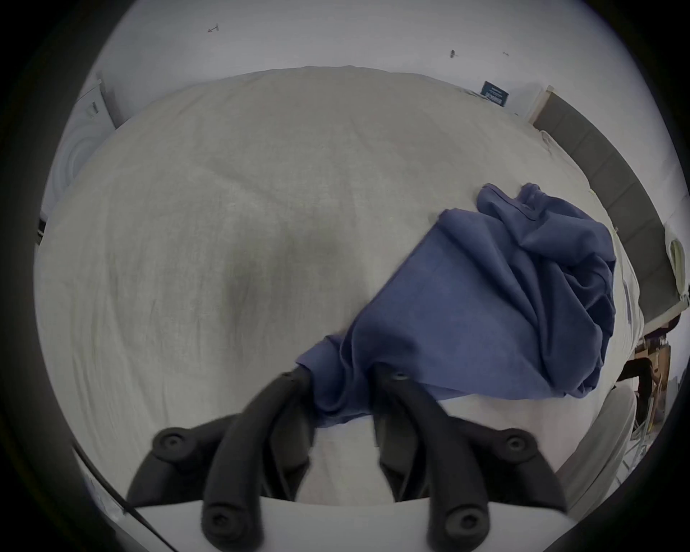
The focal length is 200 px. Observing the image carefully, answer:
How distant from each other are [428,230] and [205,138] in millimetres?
300

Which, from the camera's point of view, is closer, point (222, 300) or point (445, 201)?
point (222, 300)

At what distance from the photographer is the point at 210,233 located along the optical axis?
0.452 ft

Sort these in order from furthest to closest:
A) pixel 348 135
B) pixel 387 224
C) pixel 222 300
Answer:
1. pixel 348 135
2. pixel 387 224
3. pixel 222 300

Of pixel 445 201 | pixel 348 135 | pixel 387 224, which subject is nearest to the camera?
pixel 387 224

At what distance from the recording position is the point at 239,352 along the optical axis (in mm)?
109

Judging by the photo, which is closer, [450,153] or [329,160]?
[329,160]

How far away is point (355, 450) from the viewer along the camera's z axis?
97 mm

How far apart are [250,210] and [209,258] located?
51 millimetres

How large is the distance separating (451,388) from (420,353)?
0.043 meters

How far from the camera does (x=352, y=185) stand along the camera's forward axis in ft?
0.554

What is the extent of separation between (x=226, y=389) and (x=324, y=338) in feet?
0.235

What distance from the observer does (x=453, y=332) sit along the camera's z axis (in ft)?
0.479

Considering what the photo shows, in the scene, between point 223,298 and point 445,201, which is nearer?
point 223,298

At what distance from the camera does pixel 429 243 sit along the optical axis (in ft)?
0.529

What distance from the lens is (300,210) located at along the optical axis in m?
0.153

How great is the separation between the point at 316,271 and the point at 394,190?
0.106 m

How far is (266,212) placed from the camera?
0.490ft

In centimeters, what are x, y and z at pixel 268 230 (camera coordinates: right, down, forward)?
(-5.7, -3.4, 14.3)

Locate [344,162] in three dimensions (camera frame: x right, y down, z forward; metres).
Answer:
(-0.002, -0.113, 0.181)

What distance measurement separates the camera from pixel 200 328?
0.363 feet

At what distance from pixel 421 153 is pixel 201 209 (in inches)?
9.63

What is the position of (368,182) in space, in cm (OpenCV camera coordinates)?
(2.1, -8.6, 17.3)
